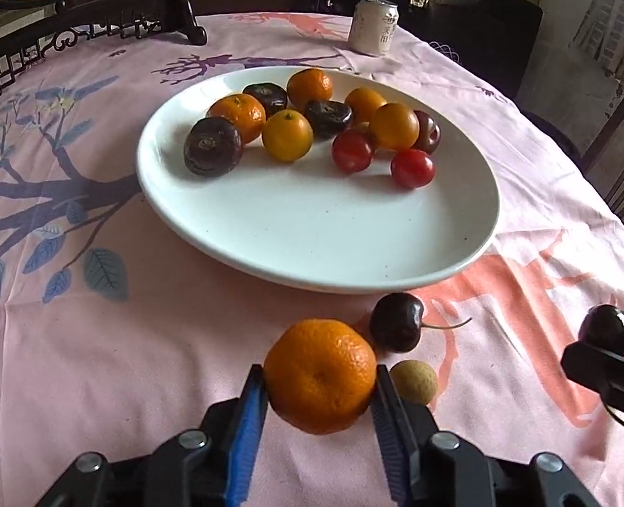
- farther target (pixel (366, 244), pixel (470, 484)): pixel (366, 244)
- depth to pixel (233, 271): 19.2 centimeters
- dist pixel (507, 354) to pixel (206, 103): 28.5 centimeters
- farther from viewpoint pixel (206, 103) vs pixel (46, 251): pixel (206, 103)
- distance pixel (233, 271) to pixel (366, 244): 7.9 centimeters
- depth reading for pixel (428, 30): 194.8 centimeters
